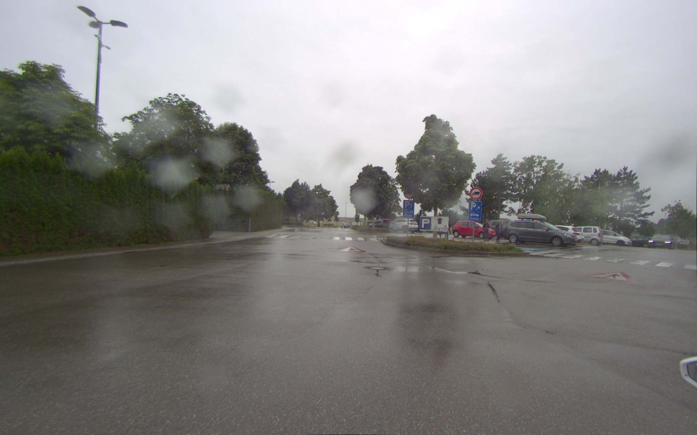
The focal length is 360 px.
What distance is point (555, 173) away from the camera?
66.0 meters

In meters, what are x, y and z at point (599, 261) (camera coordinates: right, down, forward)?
(9.32, 1.48, 13.44)

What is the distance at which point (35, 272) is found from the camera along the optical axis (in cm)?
1083

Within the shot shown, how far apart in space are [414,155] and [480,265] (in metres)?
8.30

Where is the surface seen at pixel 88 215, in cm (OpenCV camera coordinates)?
(-911, -14, 1238)

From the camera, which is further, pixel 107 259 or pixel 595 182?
pixel 595 182

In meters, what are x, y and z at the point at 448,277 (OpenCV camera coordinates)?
(2.40, 1.36, 8.86)

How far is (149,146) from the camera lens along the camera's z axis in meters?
22.3

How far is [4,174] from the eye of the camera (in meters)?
10.0

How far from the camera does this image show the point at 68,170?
11.8m

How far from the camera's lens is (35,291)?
1082 centimetres

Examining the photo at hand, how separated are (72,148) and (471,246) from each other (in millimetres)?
16873

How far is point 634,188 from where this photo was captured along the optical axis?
59556 mm

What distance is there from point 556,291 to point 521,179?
68015 mm

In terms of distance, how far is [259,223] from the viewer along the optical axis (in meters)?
28.7

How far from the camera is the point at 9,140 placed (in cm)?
1287

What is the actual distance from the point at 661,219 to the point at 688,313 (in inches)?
3342

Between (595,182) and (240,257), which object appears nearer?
(240,257)

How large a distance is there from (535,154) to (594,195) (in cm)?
1365

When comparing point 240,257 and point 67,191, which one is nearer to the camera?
point 67,191

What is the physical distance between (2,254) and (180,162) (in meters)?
13.0

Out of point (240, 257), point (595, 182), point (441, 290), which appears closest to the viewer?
point (441, 290)

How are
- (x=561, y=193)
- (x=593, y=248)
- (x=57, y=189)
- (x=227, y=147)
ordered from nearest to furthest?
(x=57, y=189) < (x=593, y=248) < (x=227, y=147) < (x=561, y=193)
